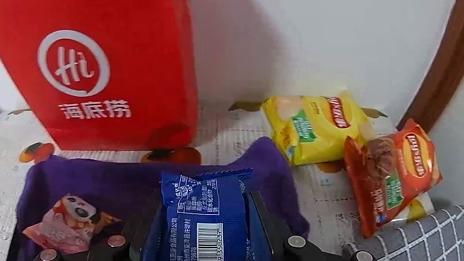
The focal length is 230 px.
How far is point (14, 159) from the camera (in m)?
0.31
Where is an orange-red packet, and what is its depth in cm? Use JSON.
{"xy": [396, 167], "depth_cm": 21.9}
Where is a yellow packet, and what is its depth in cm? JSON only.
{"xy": [310, 128], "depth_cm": 27.3}
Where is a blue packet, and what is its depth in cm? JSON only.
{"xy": [205, 241], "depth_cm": 9.7}
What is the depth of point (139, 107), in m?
0.25
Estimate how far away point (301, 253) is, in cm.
7.0
